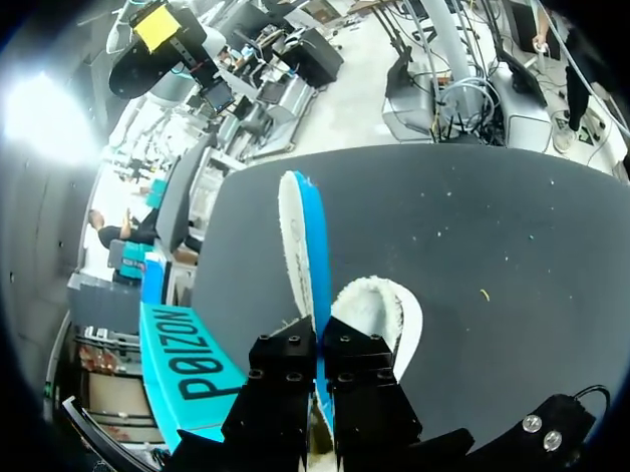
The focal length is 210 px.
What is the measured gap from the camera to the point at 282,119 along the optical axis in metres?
1.70

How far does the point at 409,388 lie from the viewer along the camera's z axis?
14.9 cm

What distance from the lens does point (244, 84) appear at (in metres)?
1.53

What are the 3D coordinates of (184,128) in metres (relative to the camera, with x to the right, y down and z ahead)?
(-2.522, -2.084, 3.123)

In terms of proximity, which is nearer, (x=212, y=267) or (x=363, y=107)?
(x=212, y=267)

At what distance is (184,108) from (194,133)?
78.8cm

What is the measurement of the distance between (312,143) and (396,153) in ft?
4.71

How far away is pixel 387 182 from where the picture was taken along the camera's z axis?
0.23 m

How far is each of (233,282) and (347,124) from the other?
1.37 metres

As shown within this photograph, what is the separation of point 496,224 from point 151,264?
1443 mm

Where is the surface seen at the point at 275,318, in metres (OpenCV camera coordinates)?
(-0.057, 0.117, 0.284)

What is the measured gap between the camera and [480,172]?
0.16 m

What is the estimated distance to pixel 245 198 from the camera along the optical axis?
0.43 metres

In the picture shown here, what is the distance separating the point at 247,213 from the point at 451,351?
398 mm

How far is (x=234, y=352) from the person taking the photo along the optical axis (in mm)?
331

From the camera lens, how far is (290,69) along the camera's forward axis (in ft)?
5.34

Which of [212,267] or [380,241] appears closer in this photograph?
[380,241]

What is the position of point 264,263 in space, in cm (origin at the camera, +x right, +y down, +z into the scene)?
(-8.1, 4.3, 33.0)

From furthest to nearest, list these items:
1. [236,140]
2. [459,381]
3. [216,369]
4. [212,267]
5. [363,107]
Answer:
[236,140] > [363,107] > [212,267] > [216,369] > [459,381]

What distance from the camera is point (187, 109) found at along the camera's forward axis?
260.4 centimetres

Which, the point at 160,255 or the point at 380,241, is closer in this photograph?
the point at 380,241

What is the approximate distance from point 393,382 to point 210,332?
18.19 inches

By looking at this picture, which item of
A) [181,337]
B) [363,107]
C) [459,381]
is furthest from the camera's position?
[363,107]
